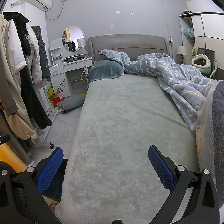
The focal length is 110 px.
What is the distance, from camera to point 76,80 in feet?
6.180

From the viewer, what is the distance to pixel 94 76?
1.105 meters

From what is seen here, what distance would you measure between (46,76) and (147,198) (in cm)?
130.4

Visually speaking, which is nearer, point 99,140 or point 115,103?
point 99,140

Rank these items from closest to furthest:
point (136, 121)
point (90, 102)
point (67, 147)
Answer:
point (136, 121) < point (90, 102) < point (67, 147)

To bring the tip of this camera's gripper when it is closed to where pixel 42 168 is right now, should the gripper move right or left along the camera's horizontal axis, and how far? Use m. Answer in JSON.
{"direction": "left", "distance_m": 0.046}

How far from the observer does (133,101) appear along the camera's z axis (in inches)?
22.20

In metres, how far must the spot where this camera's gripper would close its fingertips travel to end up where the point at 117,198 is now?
0.155

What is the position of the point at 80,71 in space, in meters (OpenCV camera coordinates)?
(-0.559, -0.744, 1.770)

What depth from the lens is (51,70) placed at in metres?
1.464

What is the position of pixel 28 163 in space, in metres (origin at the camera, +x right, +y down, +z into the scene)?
(-0.769, 0.472, 0.660)

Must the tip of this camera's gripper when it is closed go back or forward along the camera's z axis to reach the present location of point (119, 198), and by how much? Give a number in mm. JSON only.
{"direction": "forward", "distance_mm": 44}

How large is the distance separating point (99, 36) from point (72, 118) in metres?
1.495

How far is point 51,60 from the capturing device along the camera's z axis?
1591 mm

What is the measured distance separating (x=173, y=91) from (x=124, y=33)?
1736mm

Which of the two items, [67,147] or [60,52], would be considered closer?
[67,147]

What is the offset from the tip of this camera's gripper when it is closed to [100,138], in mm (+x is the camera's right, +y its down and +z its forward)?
(-33, 50, 225)

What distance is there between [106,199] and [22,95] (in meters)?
0.802

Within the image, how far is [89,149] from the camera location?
1.034 ft

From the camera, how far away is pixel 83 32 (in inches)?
58.97

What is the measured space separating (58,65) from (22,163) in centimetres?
150.4

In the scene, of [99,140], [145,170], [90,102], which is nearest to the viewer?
[145,170]

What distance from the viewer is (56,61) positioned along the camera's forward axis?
1.610 metres

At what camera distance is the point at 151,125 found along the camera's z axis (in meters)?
0.382

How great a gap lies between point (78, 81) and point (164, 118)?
184.1 cm

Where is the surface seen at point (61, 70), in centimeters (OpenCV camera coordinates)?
(-81.7, -70.2, 151.3)
